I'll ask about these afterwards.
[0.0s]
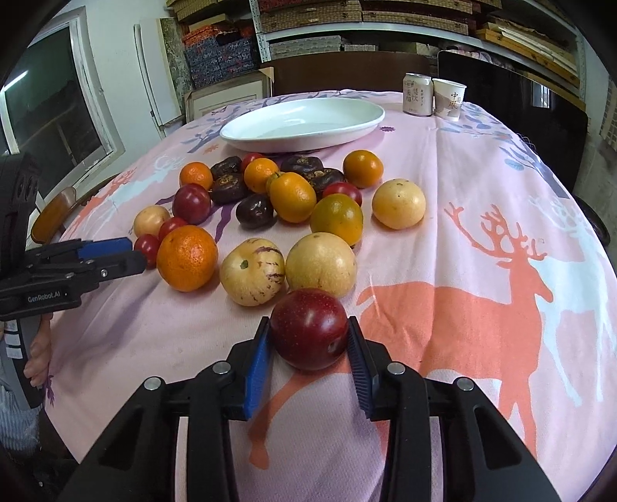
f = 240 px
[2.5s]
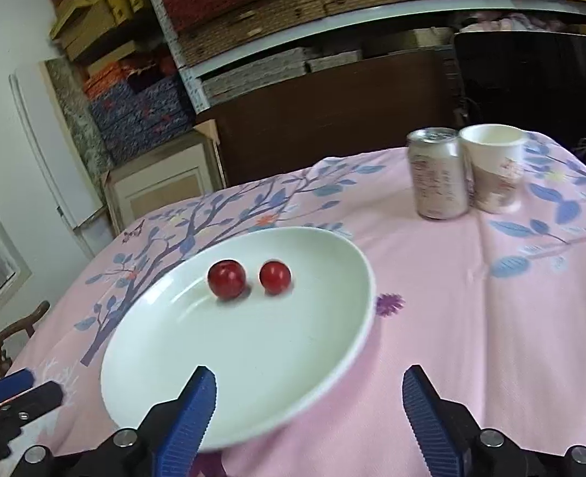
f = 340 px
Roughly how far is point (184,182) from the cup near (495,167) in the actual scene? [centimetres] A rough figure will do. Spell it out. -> one hundred eighteen centimetres
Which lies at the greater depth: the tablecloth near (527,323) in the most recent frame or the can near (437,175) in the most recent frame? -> the can
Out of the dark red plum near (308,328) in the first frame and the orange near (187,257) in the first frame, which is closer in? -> the dark red plum
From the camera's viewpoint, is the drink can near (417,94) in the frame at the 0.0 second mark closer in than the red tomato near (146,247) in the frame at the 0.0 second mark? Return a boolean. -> false
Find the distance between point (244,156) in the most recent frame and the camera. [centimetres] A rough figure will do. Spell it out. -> one hundred twenty-one centimetres
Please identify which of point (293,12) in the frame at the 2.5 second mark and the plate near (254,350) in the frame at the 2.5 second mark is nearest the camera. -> the plate near (254,350) in the frame at the 2.5 second mark
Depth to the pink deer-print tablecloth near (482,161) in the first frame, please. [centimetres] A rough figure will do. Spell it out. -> twenty-two centimetres
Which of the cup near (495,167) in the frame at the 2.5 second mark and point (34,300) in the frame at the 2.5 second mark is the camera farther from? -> point (34,300) in the frame at the 2.5 second mark
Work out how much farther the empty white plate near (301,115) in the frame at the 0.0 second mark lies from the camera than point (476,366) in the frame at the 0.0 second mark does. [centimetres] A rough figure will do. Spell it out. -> twenty-nine centimetres
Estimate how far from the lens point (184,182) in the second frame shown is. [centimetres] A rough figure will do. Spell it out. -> one hundred twenty-eight centimetres
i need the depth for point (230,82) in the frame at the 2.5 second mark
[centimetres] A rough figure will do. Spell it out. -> one hundred sixteen centimetres
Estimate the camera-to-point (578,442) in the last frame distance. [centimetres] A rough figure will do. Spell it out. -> eleven centimetres
